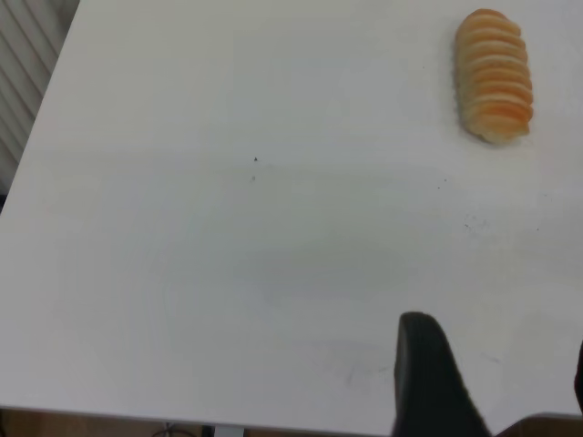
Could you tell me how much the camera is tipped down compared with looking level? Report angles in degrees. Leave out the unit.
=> 62
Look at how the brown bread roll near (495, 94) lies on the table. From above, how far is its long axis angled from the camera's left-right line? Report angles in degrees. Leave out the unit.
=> 85
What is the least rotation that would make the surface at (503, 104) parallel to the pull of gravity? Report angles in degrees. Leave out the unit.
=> 76
